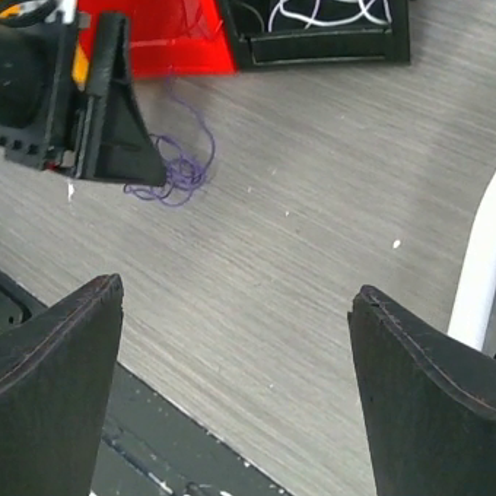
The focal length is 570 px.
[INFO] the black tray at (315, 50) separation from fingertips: 27cm
